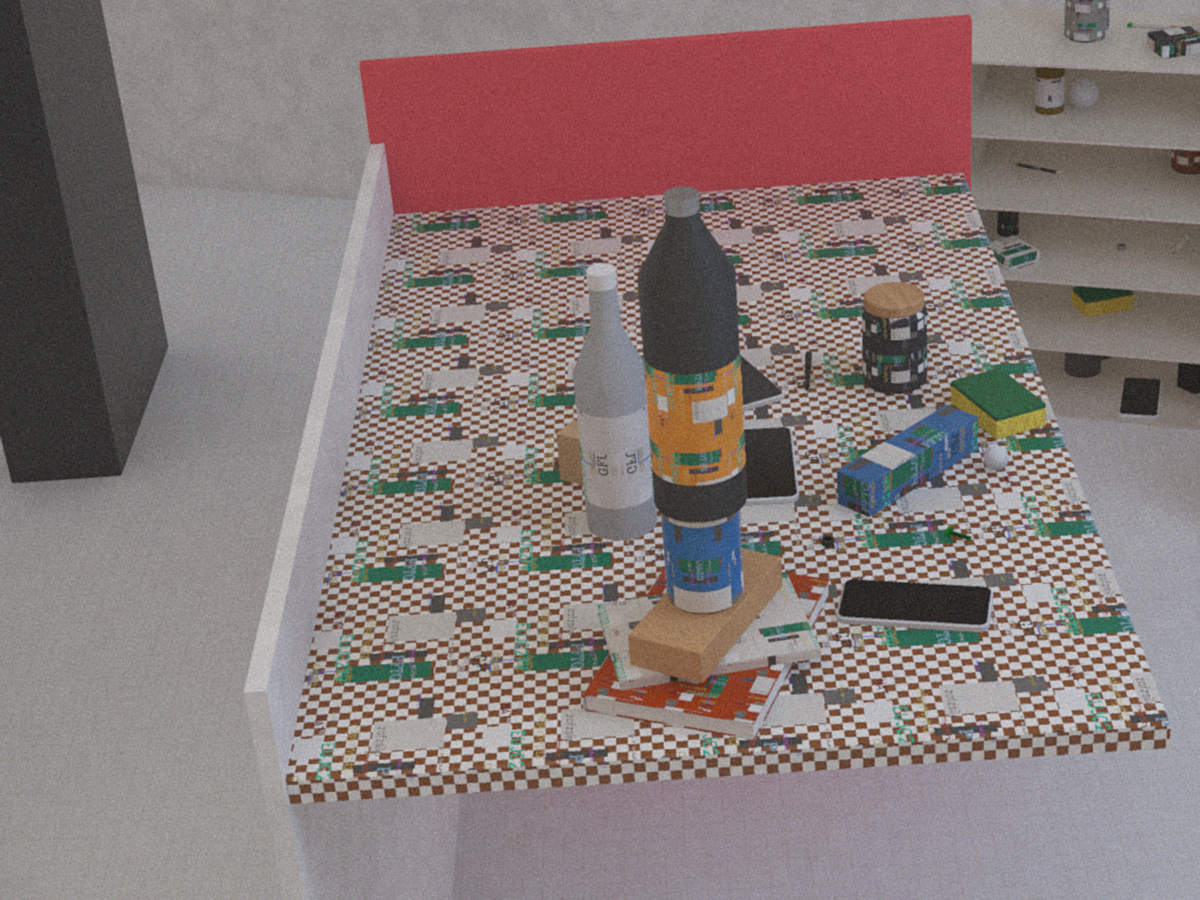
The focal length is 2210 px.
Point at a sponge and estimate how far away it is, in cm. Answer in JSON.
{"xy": [998, 403], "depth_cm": 249.3}
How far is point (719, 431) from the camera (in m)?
2.003
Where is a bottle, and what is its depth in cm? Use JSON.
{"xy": [692, 368], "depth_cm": 196.5}
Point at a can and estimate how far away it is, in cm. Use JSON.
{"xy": [703, 564], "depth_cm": 207.6}
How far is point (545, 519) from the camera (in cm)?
240.8
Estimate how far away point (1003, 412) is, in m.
2.474
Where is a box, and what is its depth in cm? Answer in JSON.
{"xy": [707, 635], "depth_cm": 207.9}
